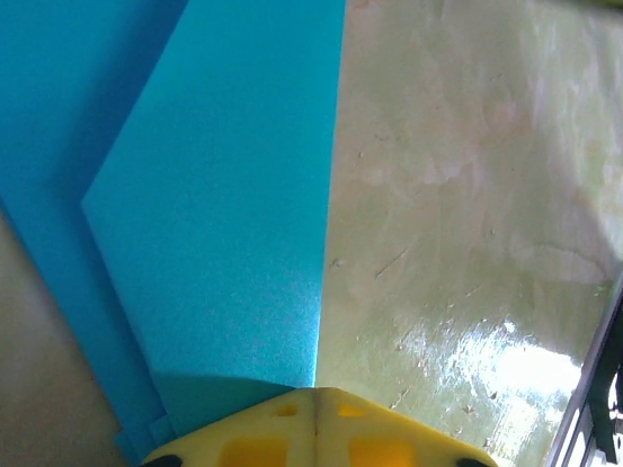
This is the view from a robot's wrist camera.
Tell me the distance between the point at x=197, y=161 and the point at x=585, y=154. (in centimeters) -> Close to 23.8 cm.
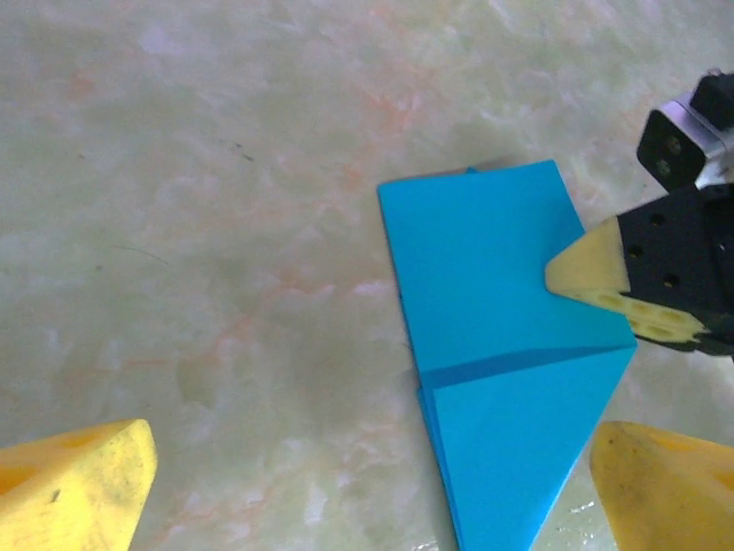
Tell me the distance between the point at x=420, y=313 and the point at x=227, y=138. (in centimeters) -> Close to 12.0 cm.
